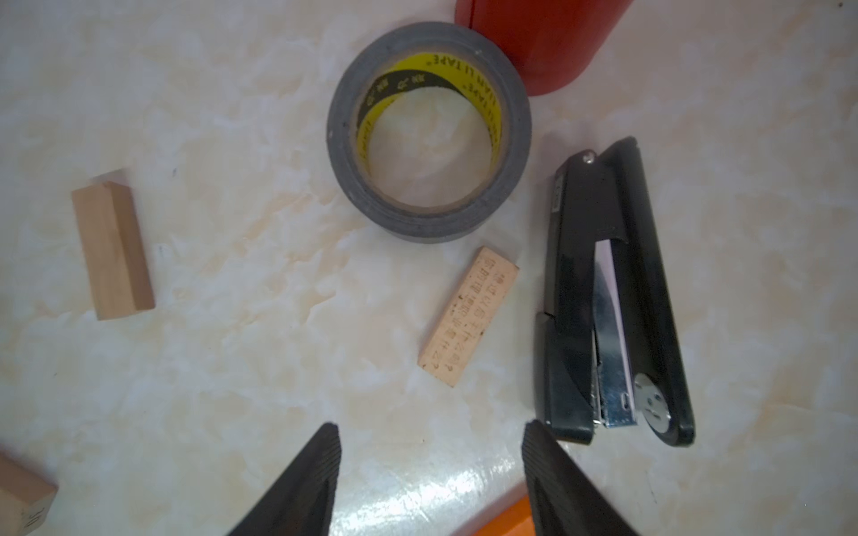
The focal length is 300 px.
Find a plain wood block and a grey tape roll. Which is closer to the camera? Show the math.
Plain wood block: pixel (108, 228), depth ≈ 18.1 cm
Grey tape roll: pixel (424, 54), depth ≈ 16.0 cm
Depths: 16.0 < 18.1
Closer to the camera: grey tape roll
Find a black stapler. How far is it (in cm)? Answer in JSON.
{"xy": [609, 360], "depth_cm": 16.1}
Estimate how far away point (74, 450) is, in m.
0.191
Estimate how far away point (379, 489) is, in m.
0.186
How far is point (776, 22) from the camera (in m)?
0.185
